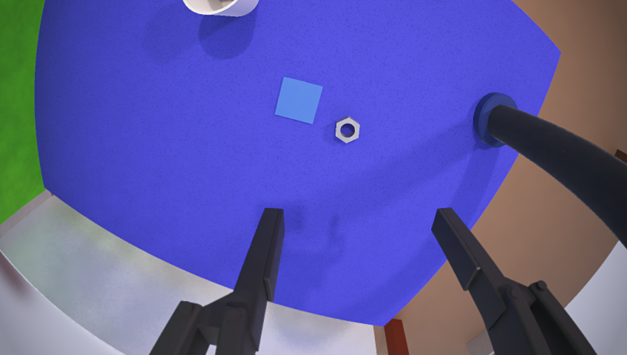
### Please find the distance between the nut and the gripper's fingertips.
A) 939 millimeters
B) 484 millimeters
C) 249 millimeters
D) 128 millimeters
C)

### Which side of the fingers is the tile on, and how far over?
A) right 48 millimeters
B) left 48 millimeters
B)

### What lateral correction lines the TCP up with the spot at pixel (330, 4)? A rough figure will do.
left 4 millimeters

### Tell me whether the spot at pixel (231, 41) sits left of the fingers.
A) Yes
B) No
A)

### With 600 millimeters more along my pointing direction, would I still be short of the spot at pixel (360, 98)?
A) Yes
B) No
B)

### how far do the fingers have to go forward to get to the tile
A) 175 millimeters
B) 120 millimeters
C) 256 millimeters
C)

